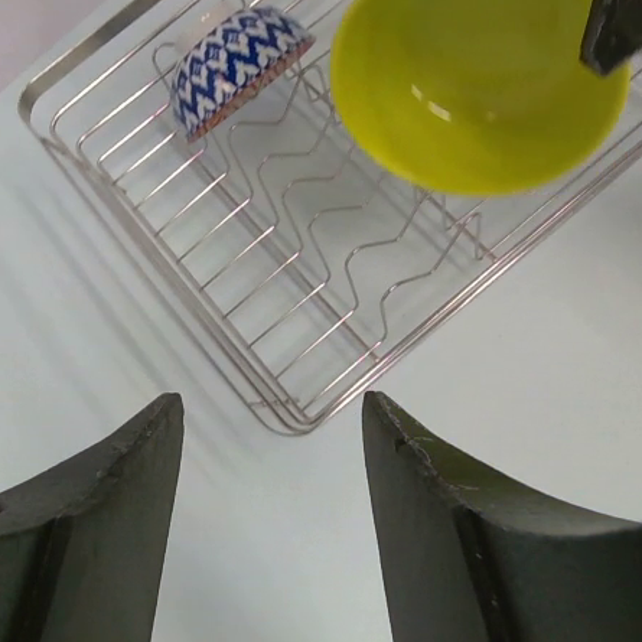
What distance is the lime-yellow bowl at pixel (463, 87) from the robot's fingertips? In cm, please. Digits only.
18.6
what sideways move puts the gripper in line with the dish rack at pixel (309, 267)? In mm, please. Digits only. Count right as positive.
+29
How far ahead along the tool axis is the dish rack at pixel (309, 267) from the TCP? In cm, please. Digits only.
22.6
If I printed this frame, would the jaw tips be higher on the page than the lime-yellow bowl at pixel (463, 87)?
no
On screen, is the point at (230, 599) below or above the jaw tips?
below
